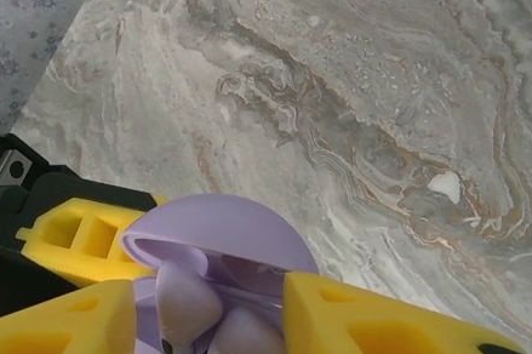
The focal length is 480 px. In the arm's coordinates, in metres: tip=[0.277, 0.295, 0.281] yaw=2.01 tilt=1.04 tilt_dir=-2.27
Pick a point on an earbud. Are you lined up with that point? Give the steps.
Earbud: pixel (189, 306)
Where the gripper would land if lowered vertically: (233, 299)
Gap right in the image ~ -0.006 m
Gap up in the image ~ -0.001 m
Image right, in the arm's axes = (cos(yaw), sin(yaw)) = (cos(2.01), sin(2.01)) = (-0.425, 0.905)
Image up, in the arm's axes = (-sin(yaw), cos(yaw)) = (-0.905, -0.425)
Move = gap right * image right + gap up * image up = -0.006 * (-0.425, 0.905) + (-0.001) * (-0.905, -0.425) = (0.003, -0.005) m
Target = tip + move = (0.277, 0.295) + (0.003, -0.005) = (0.280, 0.290) m
Length of the move = sqrt(0.003**2 + (-0.005)**2) = 0.006 m
Lined up (within 0.02 m)? 0.006 < 0.02, so yes
